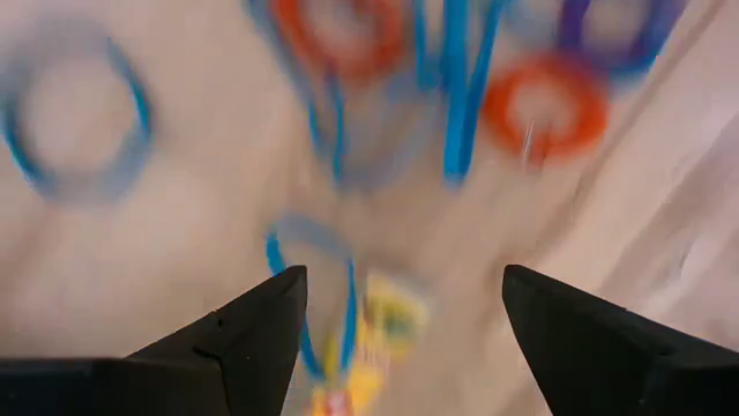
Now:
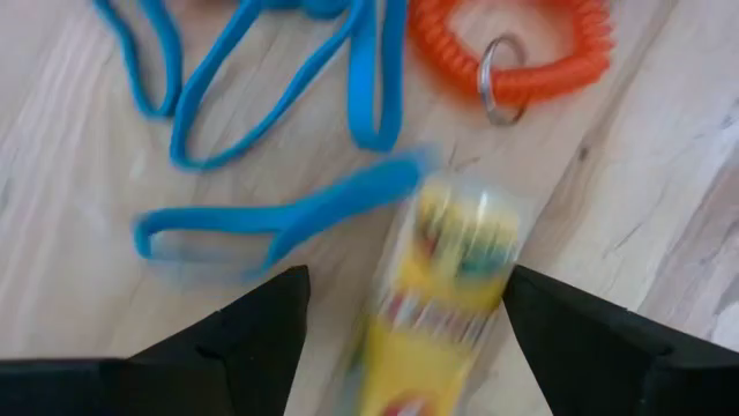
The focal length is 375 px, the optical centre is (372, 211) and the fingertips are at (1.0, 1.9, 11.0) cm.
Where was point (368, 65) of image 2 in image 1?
[457, 131]
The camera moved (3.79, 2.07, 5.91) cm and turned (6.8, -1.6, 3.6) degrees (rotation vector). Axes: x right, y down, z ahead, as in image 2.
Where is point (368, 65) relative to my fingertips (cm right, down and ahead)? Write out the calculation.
In image 1: (457, 131)
Lens distortion: small
Without the rotation = (457, 131) rotated by (-6.8, 1.6, -3.6) degrees = (463, 171)
Disparity in y = 171 - 65 = 106 px
Pixels from centre = 171 - 211 = -40 px
Depth = (focal length × move down - pixels from centre × move ahead) / disparity = (375 × 2.07 - (-40) × 5.91) / 106 = (776.25 - (-236.4)) / 106 = 1012.65 / 106 = 9.6 cm
Right of the camera = (x - centre x) × depth / focal length = (368 - 372) × 9.6 / 375 = -0.1 cm
Down from the camera = (y - centre y) × depth / focal length = (65 - 211) × 9.6 / 375 = -3.7 cm
From the fingertips = (right, down, depth) - fingertips = (-0.1, -3.7, 9.6) - (1.0, 1.9, 11.0) = (-1.1, -5.6, -1.4) cm
Between the fingers? no
